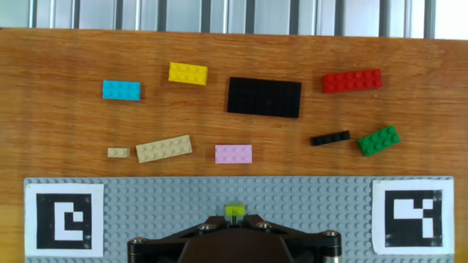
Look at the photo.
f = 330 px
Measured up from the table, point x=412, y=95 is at 0 centimeters.
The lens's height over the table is 30 centimeters.
